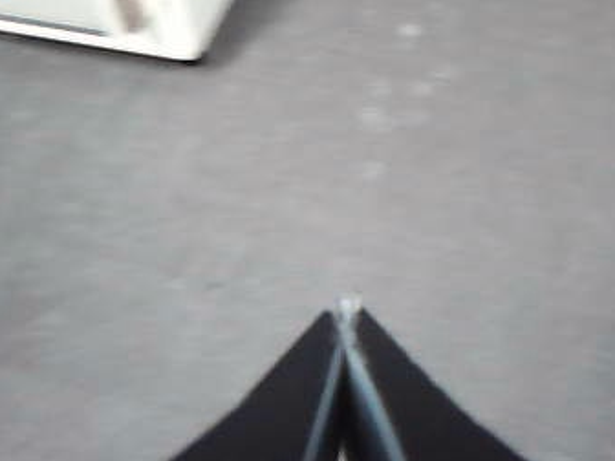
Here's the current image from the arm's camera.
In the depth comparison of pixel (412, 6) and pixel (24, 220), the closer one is pixel (24, 220).
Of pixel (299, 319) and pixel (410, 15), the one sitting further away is pixel (410, 15).
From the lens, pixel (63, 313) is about 19 inches away.
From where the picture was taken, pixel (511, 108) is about 22 inches away.
